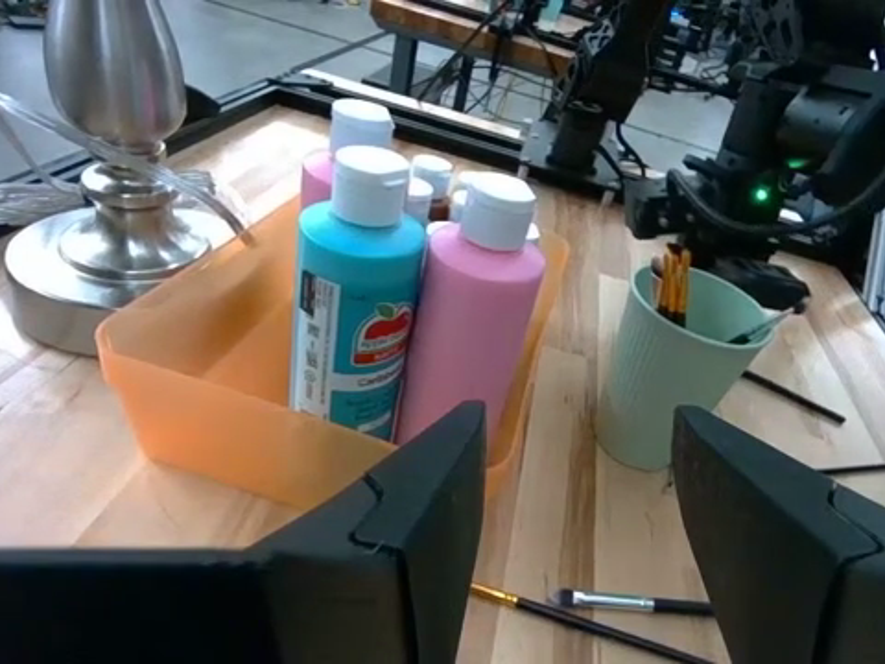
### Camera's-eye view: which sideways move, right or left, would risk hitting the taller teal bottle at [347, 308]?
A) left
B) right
A) left

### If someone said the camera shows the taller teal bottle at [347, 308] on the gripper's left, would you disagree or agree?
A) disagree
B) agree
B) agree

